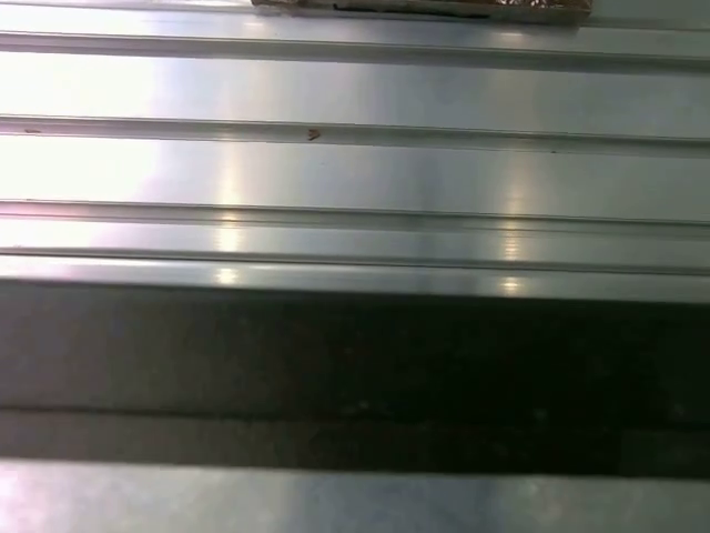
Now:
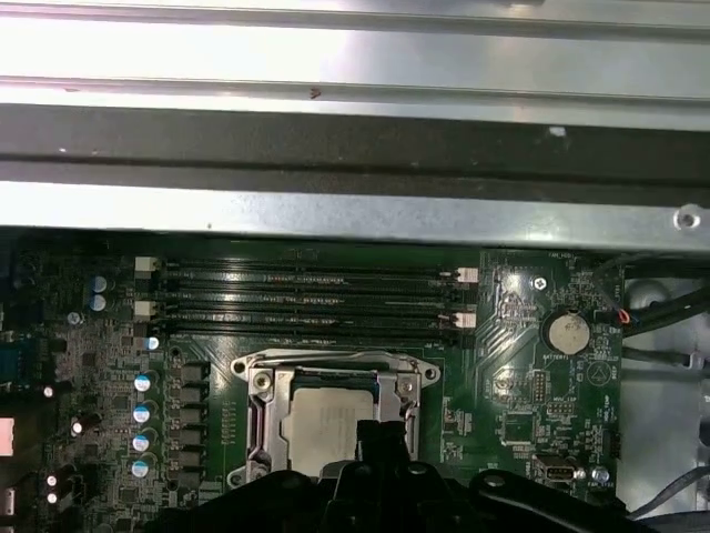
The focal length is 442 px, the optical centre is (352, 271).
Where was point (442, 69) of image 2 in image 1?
[461, 107]
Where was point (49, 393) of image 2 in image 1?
out of view
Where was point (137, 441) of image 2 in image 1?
out of view
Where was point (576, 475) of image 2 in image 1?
out of view
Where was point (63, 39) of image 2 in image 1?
[21, 73]
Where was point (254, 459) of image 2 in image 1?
out of view
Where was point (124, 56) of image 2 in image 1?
[92, 92]
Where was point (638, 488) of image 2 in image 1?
out of view
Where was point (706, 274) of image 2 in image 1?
out of view
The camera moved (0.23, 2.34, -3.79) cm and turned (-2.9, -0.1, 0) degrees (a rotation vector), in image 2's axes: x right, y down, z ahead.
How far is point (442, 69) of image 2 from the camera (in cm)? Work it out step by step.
In image 1: (461, 107)
Lens distortion: small
Corrected for the turn = (461, 107) rotated by (2.9, 0.1, 0) degrees = (464, 81)
Disparity in x = 464 - 442 = 22 px
Pixels from centre = 464 - 352 = 112 px
Depth = (focal length * move right - pixels from centre * move ahead) / disparity = (442 * 0.23 - 112 * (-3.79)) / 22 = (101.66 - (-424.48)) / 22 = 526.14 / 22 = 23.9 cm
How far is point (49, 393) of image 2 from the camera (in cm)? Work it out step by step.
In image 1: out of view, so can't triangulate
Depth by eye ≈ 20.4 cm
